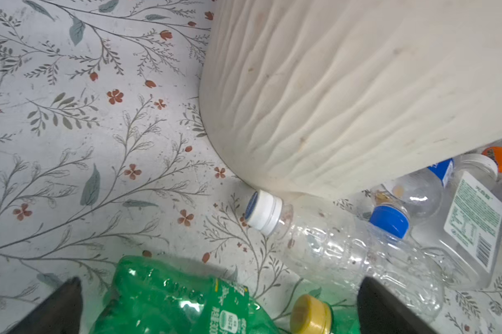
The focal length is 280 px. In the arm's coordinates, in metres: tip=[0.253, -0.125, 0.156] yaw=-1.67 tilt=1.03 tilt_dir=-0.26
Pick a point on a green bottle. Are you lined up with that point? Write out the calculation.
Green bottle: at (186, 321)
Where the gripper would land if lowered straight down: (173, 306)
Offset right in the image: about 0.010 m
Offset up in the image: about -0.007 m
Image right, in the arm's axes = (cos(yaw), sin(yaw)) = (cos(-1.67), sin(-1.67)) = (-0.099, -0.995)
Image up, in the arm's axes = (-sin(yaw), cos(yaw)) = (0.995, -0.099)
Move = offset right * image right + offset up * image up = 0.010 * (-0.099, -0.995) + (-0.007) * (0.995, -0.099) = (-0.008, -0.009) m
Goal = tip + move = (0.253, -0.125) + (-0.008, -0.009) = (0.245, -0.134) m
Length of the move = sqrt((-0.008)^2 + (-0.009)^2) = 0.012 m
Lined up (within 0.02 m)? 0.012 < 0.02, so yes
